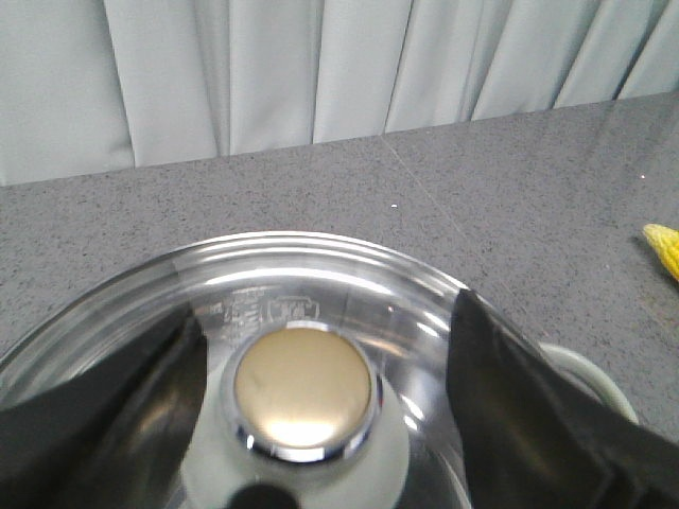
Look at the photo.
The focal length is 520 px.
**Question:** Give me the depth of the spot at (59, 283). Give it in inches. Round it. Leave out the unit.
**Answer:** 16

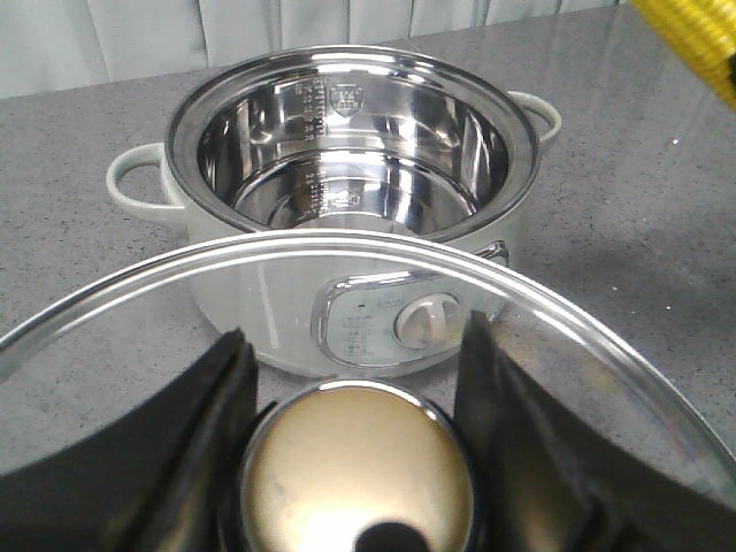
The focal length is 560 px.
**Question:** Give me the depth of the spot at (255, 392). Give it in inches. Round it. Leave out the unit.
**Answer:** 5

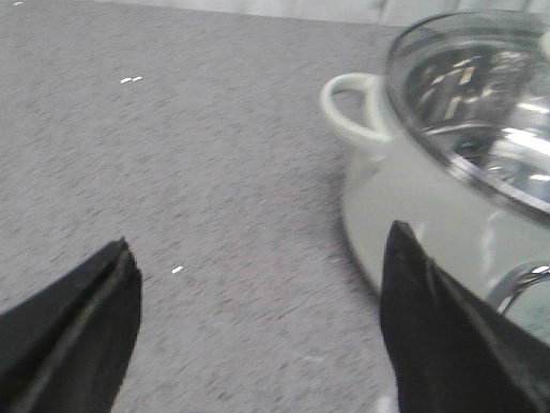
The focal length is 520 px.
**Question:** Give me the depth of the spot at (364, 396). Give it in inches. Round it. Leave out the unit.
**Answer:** 12

